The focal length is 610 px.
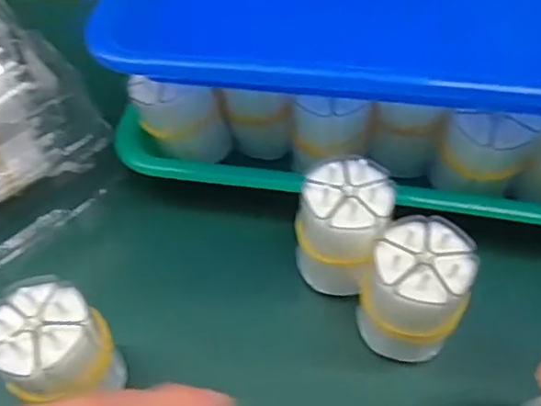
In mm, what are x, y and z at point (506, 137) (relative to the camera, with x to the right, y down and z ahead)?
(102, -28, 265)

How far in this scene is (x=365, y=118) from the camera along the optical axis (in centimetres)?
29.2

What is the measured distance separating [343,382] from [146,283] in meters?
0.112

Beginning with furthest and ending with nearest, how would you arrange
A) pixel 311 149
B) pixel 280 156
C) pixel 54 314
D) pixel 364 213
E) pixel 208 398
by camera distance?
pixel 280 156, pixel 311 149, pixel 364 213, pixel 54 314, pixel 208 398

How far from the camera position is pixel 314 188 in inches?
9.91

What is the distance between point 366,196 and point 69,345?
127 mm

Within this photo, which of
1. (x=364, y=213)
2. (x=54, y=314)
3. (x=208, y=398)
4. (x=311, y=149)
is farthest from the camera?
(x=311, y=149)

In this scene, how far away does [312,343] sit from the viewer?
29.1 centimetres

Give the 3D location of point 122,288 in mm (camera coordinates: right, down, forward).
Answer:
(-76, 44, 314)

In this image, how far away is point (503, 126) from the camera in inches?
10.49

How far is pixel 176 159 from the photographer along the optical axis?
12.56 inches

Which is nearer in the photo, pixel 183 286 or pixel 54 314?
pixel 54 314

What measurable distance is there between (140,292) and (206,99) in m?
0.104

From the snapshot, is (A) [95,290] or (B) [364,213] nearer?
(B) [364,213]

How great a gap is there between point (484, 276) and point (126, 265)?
182mm

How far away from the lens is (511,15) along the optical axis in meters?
0.343

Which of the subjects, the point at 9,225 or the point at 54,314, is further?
the point at 9,225

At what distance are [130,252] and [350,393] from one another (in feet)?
0.442

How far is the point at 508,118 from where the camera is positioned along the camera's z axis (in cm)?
26.8

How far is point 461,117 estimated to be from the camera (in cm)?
27.0

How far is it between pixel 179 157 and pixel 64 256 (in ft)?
0.260

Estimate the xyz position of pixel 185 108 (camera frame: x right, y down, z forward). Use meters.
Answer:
(-0.041, -0.045, 0.293)

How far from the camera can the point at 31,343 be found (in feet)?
0.708
